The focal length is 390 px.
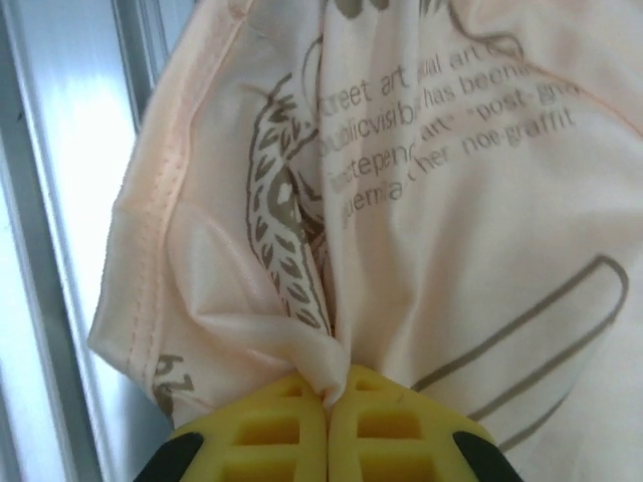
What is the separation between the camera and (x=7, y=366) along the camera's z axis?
89 millimetres

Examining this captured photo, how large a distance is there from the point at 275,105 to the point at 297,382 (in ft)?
0.205

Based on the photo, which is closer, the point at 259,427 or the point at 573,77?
the point at 259,427

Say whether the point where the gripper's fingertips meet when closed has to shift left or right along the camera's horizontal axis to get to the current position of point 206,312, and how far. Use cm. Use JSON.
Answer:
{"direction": "left", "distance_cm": 2.7}

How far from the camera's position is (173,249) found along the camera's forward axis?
0.089 meters

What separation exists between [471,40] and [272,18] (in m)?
0.050

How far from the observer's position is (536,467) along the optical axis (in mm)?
102

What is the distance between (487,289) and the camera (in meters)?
0.096

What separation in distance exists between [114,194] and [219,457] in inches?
2.52

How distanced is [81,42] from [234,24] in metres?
0.035

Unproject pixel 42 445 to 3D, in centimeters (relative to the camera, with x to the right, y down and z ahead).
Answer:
(-6.6, 4.8, 9.1)

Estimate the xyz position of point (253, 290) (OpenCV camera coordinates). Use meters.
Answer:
(-0.016, 0.011, 0.089)

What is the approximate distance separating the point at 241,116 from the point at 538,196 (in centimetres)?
7.6

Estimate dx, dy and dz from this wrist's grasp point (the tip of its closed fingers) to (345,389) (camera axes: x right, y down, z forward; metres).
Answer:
(0.004, -0.005, -0.012)

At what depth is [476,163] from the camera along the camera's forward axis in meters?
0.097

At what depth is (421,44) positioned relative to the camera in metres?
0.096

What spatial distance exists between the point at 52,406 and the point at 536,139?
0.440ft

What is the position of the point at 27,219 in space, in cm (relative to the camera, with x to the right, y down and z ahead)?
(-6.7, -0.5, 8.8)

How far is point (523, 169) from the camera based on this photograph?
0.098 metres

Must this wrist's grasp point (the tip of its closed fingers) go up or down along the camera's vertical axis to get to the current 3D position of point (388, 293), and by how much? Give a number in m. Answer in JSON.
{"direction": "up", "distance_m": 0.023}

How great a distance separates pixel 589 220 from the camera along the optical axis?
10.0 cm

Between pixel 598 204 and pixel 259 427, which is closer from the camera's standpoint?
pixel 259 427

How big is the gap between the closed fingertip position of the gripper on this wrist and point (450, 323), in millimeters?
34

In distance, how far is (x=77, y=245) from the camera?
0.297 ft

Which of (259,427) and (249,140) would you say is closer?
(259,427)
